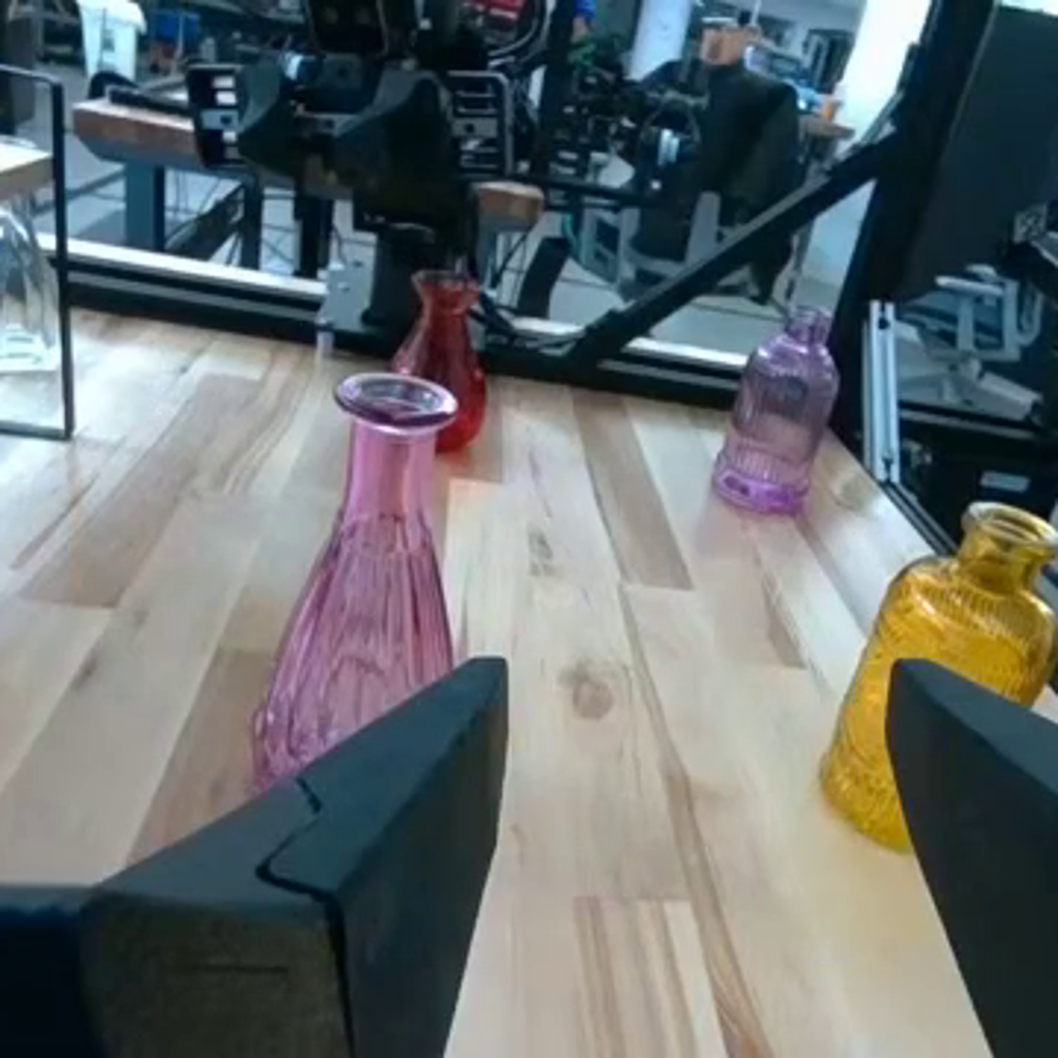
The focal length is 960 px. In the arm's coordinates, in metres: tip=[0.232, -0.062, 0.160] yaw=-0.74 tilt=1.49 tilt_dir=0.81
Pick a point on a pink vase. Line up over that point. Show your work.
Pink vase: at (368, 630)
Spot straight below the gripper: below the image
Error right in the image ≈ -0.069 m
Error up in the image ≈ 0.151 m
Image right, in the arm's axes = (cos(yaw), sin(yaw)) = (cos(-0.74), sin(-0.74)) = (0.738, -0.674)
Image up, in the arm's axes = (-sin(yaw), cos(yaw)) = (0.674, 0.738)
Move = error right · image right + error up · image up = -0.069 · (0.738, -0.674) + 0.151 · (0.674, 0.738) = (0.051, 0.158) m
Goal = tip + move = (0.232, -0.062) + (0.051, 0.158) = (0.283, 0.096) m
Distance to move = √(0.051² + 0.158²) = 0.166 m
Lined up already (within 0.02 m)? 0.166 ≥ 0.02, so no
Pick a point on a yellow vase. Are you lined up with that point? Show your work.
Yellow vase: at (962, 618)
Spot straight below the gripper: below the image
Error right in the image ≈ 0.123 m
Error up in the image ≈ 0.196 m
Image right, in the arm's axes = (cos(yaw), sin(yaw)) = (cos(-0.74), sin(-0.74)) = (0.738, -0.674)
Image up, in the arm's axes = (-sin(yaw), cos(yaw)) = (0.674, 0.738)
Move = error right · image right + error up · image up = 0.123 · (0.738, -0.674) + 0.196 · (0.674, 0.738) = (0.223, 0.062) m
Goal = tip + move = (0.232, -0.062) + (0.223, 0.062) = (0.455, 0.000) m
Distance to move = √(0.223² + 0.062²) = 0.231 m
Lined up (within 0.02 m)? 0.231 ≥ 0.02, so no
